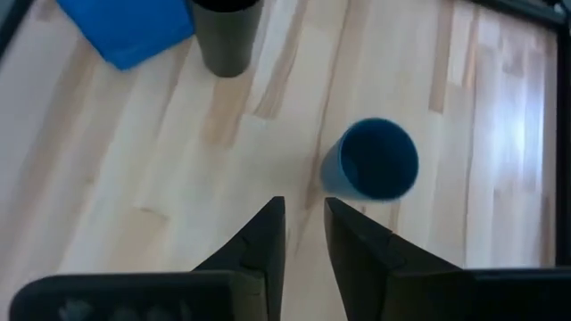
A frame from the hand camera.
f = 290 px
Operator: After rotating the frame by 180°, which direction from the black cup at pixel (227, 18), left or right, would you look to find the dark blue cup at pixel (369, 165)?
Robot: left
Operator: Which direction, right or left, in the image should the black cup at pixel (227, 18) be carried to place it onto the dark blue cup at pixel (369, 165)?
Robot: right
